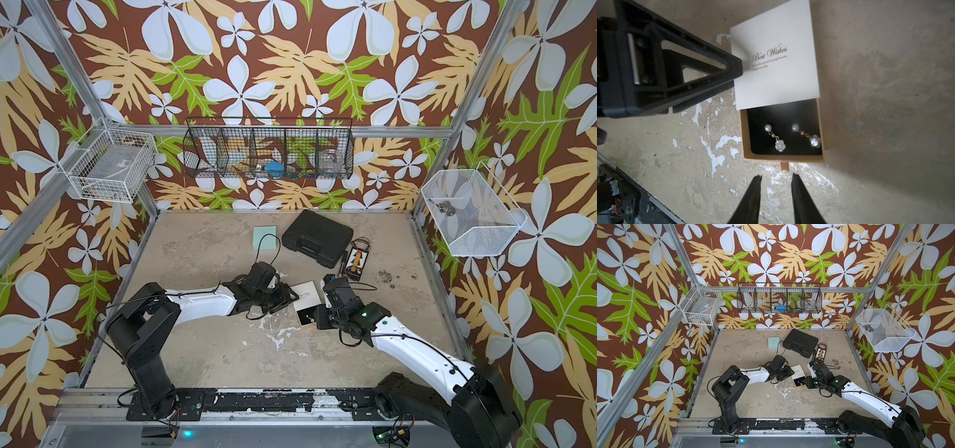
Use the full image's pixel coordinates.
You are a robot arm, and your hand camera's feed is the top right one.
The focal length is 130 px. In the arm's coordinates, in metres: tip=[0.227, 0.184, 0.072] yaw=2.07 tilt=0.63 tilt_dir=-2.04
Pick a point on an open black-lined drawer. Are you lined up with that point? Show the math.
Open black-lined drawer: pixel (782, 158)
Spot straight below the gripper: (795, 158)
Gap right in the image ≈ -0.007 m
Gap up in the image ≈ 0.006 m
Image right, in the arm's axes = (cos(yaw), sin(yaw)) = (cos(2.07), sin(2.07)) = (-0.479, 0.878)
Image up, in the arm's axes = (-sin(yaw), cos(yaw)) = (-0.878, -0.479)
Move = gap right * image right + gap up * image up = -0.007 * (-0.479, 0.878) + 0.006 * (-0.878, -0.479) = (-0.002, -0.009) m
Goal = tip + move = (0.227, 0.184) + (-0.002, -0.009) = (0.225, 0.175) m
Length of the move = sqrt((-0.002)^2 + (-0.009)^2) = 0.009 m
Lined up (within 0.02 m)? 0.009 < 0.02, so yes
